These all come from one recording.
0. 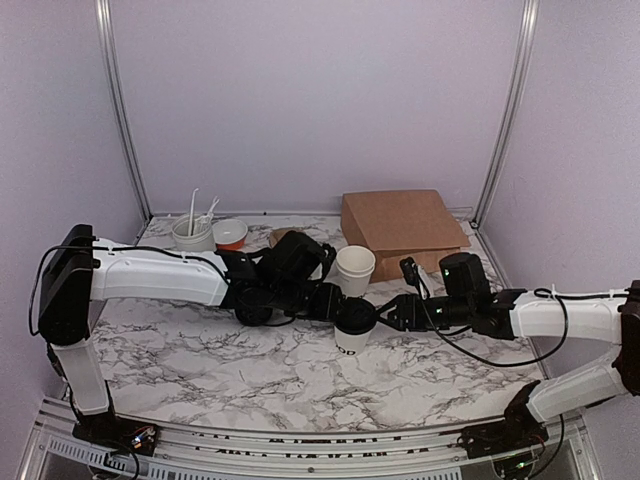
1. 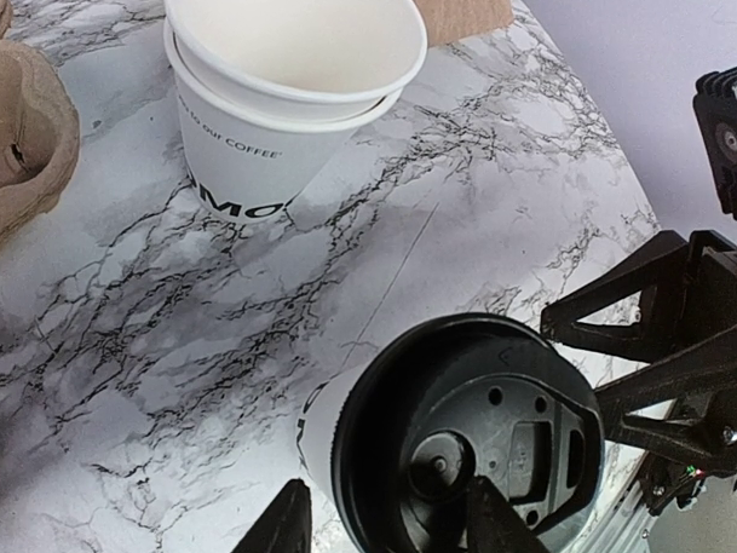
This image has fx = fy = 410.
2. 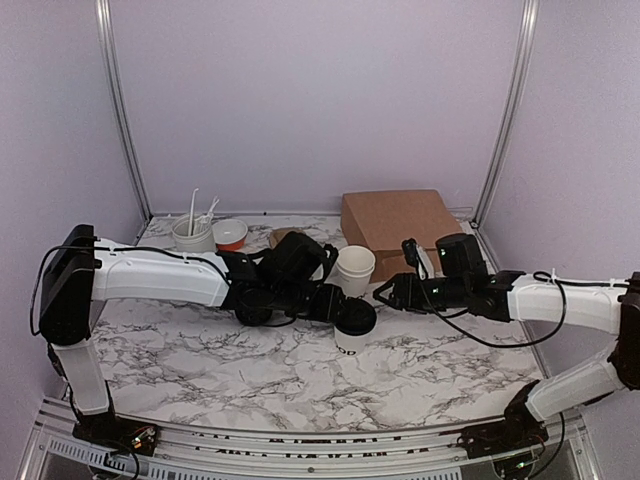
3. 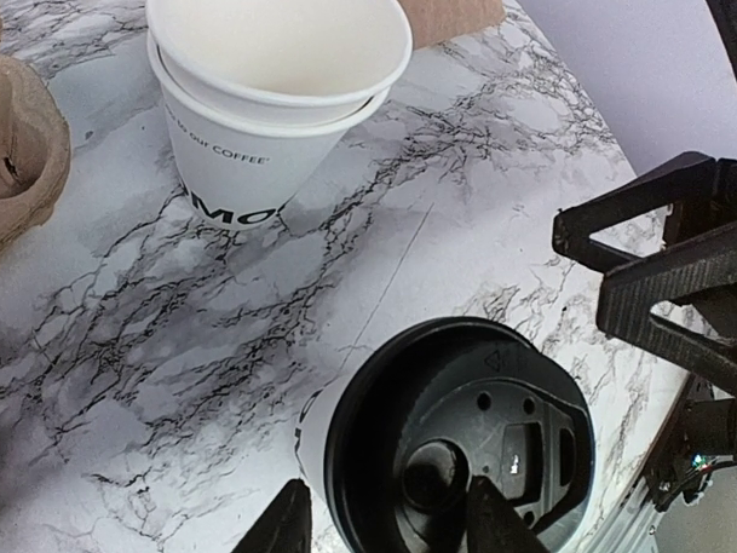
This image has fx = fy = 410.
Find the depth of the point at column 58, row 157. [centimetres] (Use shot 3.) 13.3
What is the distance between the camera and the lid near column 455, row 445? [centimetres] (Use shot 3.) 9.4
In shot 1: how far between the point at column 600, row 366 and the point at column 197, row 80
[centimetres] 34.6
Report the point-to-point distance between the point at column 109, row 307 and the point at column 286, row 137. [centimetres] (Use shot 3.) 13.2
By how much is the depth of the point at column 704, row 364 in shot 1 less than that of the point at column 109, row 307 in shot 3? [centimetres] 7.8
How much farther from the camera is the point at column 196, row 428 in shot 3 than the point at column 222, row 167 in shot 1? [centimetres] 2.8
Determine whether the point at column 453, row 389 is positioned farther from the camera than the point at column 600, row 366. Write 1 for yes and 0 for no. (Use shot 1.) 0
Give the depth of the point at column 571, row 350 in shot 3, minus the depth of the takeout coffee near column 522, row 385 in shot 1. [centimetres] 18.5
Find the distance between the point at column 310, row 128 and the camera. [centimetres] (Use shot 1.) 11.6
